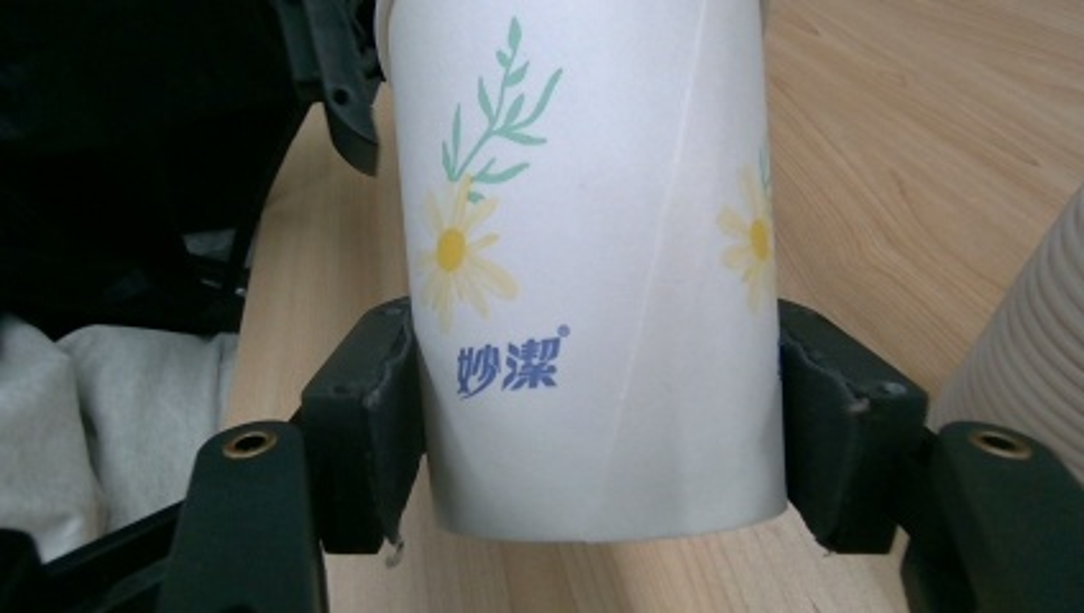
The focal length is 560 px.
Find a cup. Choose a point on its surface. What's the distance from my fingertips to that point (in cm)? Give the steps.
Where the fingertips would meet: at (584, 338), depth ≈ 11.2 cm
Cup: at (594, 269), depth ≈ 6.9 cm
Ahead = object depth − fingertip depth = 6.9 − 11.2 = -4.3 cm
Right of the fingertips ≈ -0.2 cm
Down from the fingertips ≈ -1.1 cm
Total distance = √(ahead² + right² + down²) = √((-4.3)² + (-0.2)² + (-1.1)²) = 4.4 cm
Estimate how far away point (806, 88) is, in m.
0.348
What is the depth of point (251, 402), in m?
0.264
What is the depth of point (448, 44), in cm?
7.1
